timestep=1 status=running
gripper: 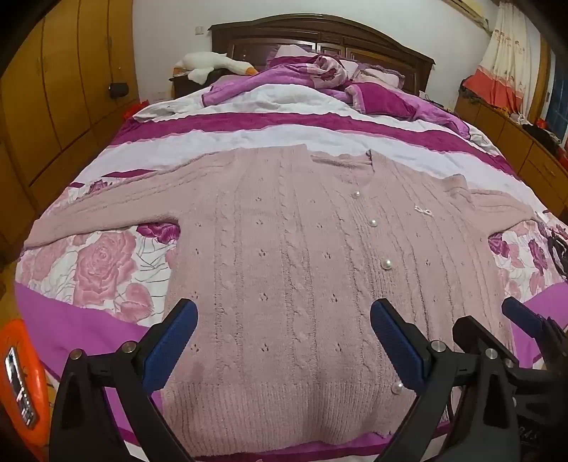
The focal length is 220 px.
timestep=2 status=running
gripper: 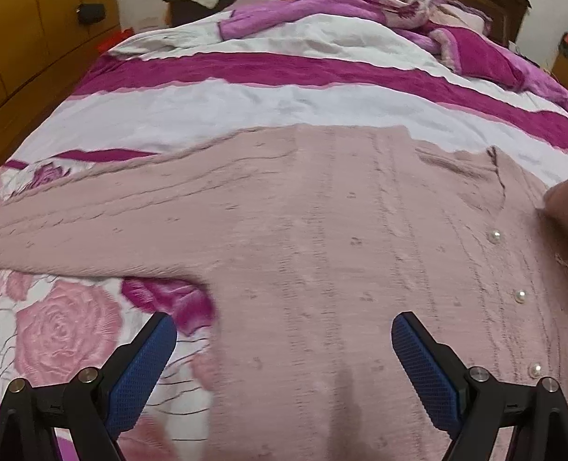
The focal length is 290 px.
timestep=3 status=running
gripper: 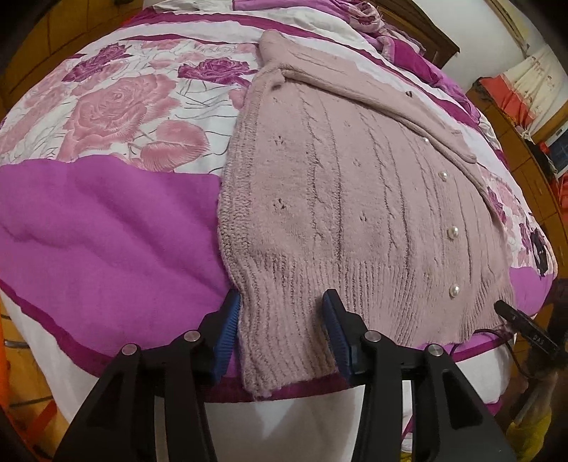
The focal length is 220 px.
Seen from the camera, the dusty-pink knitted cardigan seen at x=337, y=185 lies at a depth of 5.9 inches.
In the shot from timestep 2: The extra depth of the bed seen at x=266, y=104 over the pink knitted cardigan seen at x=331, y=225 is 4.9 inches.
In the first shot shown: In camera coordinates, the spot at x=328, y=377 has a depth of 6.3 inches.
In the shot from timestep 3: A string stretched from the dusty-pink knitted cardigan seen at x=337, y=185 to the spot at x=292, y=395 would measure 5.5 inches.
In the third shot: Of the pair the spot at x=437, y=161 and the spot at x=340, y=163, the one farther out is the spot at x=437, y=161.
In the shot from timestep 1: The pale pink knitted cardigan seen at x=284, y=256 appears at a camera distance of 9.1 inches.
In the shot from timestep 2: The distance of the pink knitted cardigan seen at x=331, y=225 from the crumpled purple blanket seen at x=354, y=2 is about 25.9 inches.
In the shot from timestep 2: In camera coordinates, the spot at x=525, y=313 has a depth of 6.5 inches.
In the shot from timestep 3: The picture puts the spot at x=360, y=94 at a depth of 8.3 inches.
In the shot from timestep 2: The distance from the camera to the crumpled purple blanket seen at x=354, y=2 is 20.7 inches.
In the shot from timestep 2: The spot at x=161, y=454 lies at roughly 4.6 inches from the camera.
